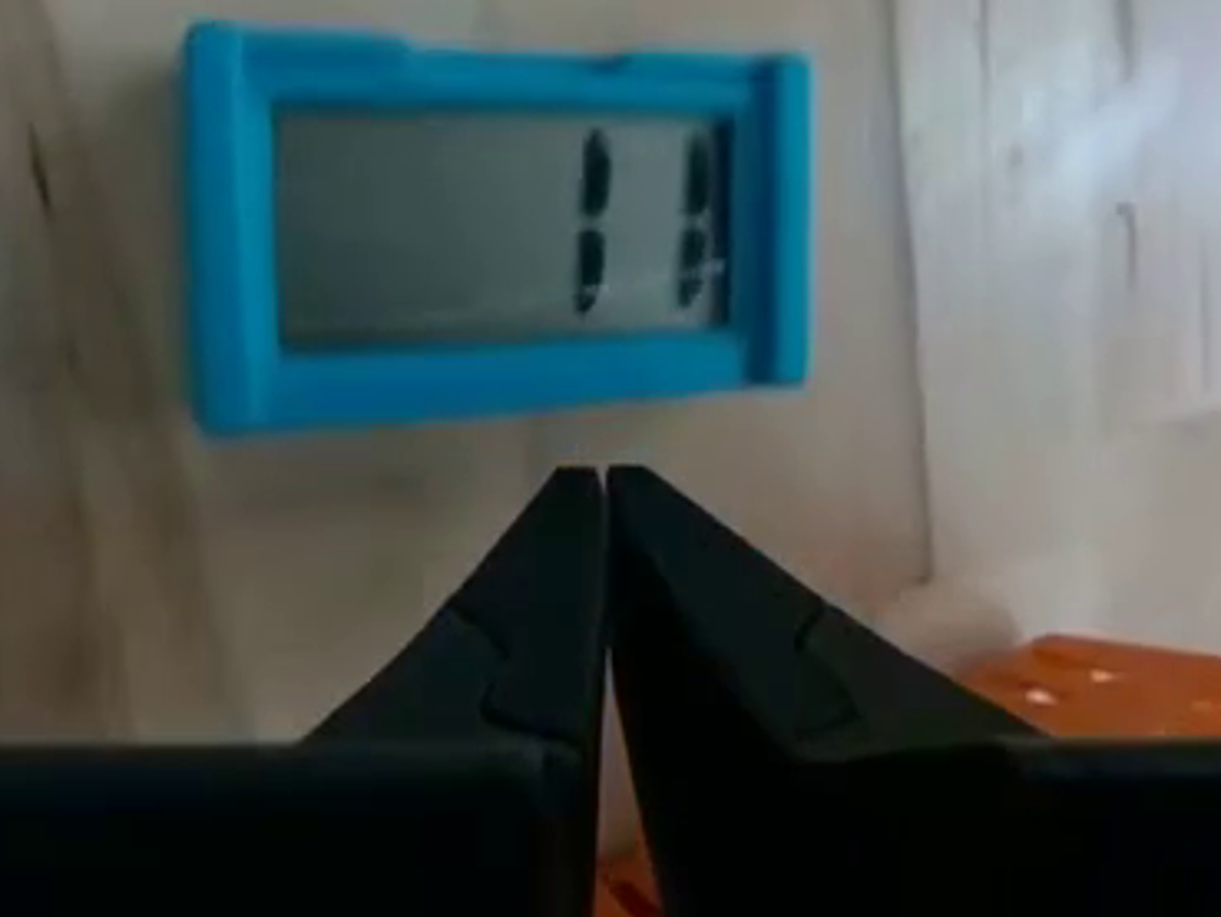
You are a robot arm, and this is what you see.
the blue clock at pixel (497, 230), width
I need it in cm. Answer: Best guess: 3.5 centimeters.
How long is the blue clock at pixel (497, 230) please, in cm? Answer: Maybe 6.3 centimeters.
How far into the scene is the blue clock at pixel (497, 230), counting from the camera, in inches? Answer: It's roughly 4.2 inches from the lens.
